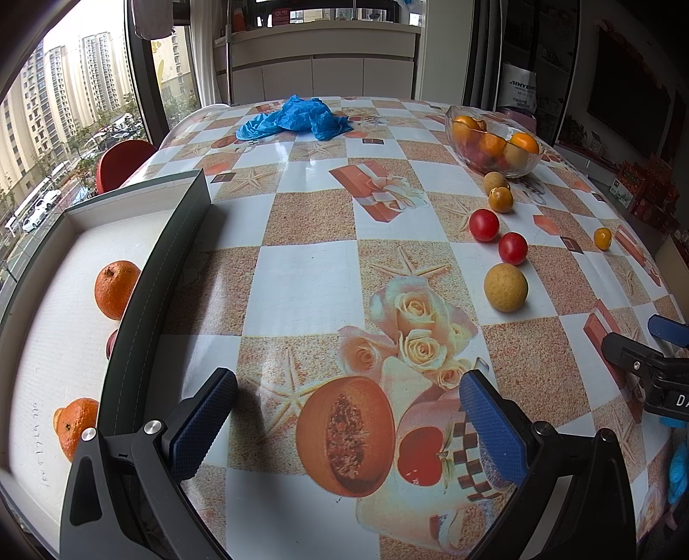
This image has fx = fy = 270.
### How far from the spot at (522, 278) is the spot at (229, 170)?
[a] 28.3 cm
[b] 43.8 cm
a

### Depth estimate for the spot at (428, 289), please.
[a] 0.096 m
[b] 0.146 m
b

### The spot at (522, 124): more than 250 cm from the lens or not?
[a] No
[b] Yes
a

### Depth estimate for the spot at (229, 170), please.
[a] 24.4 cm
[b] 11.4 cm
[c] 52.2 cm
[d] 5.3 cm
a

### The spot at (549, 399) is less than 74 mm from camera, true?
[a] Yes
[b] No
b

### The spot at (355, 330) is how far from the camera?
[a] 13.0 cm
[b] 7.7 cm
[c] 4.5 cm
a

